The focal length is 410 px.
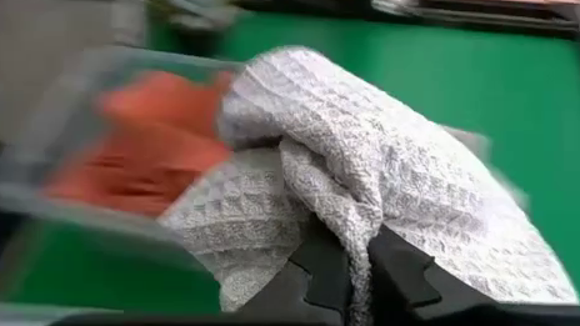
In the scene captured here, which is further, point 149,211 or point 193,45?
point 193,45

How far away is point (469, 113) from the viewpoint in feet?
1.864

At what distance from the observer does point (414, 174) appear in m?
0.099

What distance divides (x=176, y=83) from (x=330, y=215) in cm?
33.7

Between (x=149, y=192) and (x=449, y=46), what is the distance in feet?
1.784

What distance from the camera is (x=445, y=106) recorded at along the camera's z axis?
0.575m

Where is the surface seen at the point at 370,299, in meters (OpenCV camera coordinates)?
(0.016, 0.026, 0.078)

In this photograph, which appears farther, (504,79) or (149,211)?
(504,79)

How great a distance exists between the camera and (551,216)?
46.9 centimetres

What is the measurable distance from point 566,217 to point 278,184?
0.497 meters

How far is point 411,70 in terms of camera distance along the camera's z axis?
0.621 metres

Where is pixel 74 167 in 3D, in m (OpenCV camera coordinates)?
(-0.177, 0.004, 0.341)

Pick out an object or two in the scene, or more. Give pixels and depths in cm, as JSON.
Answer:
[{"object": "light grey waffle-weave towel", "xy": [379, 169], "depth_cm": 9.4}]

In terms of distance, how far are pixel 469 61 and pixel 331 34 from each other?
0.226 m

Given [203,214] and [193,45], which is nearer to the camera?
[203,214]

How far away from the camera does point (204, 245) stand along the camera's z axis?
0.110 meters

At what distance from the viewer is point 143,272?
1.433 ft

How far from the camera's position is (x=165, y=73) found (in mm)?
400
